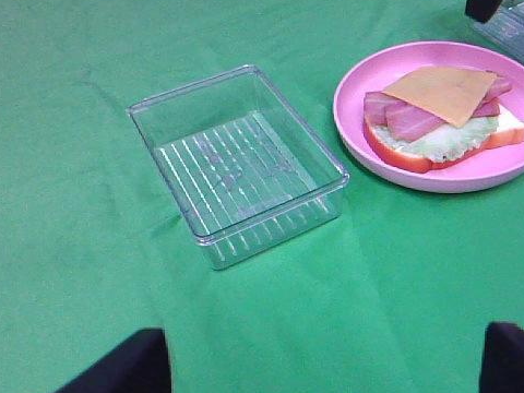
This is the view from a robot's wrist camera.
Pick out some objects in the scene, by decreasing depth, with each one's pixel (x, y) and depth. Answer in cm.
1. cheese slice: [452, 95]; 51.6 cm
2. clear plastic container: [247, 175]; 50.6 cm
3. ham slice: [404, 120]; 50.3 cm

